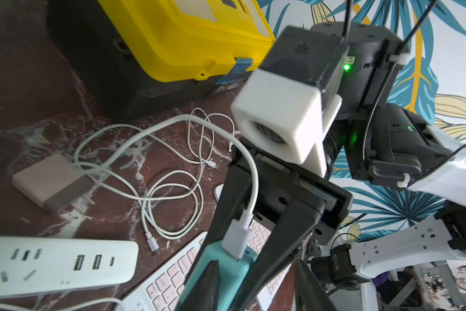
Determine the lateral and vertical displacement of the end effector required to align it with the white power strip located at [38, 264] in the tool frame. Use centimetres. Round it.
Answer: Left by 19 cm, then down by 6 cm.
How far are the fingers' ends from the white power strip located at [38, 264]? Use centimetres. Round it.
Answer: 20 cm.
